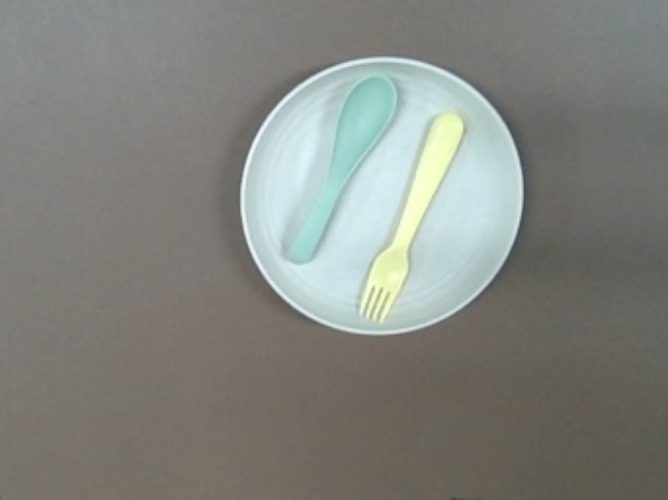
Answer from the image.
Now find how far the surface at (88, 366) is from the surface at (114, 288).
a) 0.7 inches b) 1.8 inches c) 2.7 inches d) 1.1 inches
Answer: c)
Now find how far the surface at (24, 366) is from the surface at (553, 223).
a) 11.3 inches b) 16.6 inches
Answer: b)
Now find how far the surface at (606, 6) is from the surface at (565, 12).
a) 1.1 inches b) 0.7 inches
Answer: a)
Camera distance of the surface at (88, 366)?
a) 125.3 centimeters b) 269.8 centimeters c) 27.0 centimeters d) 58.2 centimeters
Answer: d)
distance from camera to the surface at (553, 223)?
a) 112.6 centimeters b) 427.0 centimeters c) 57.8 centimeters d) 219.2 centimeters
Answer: c)
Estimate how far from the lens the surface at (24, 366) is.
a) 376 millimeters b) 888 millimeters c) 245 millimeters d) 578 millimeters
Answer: d)
